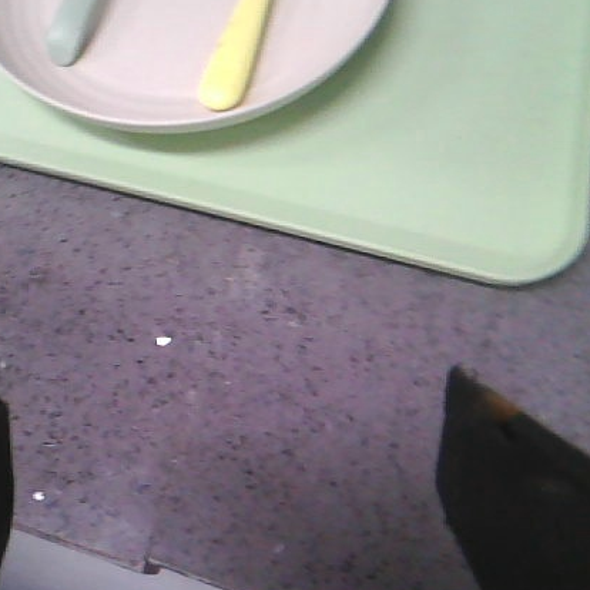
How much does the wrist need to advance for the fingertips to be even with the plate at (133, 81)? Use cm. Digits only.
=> 27.0
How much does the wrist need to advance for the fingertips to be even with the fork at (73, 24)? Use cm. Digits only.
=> 29.5
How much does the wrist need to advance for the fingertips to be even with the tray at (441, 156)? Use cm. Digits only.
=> 22.0
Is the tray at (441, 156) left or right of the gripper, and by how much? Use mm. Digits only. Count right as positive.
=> 103
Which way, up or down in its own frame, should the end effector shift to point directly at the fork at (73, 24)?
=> up
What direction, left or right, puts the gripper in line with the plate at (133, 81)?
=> left
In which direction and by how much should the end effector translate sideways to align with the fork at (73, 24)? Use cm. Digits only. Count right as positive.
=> -7.6
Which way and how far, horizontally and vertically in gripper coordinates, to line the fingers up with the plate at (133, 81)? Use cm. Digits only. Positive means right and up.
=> (-4.3, 2.5)
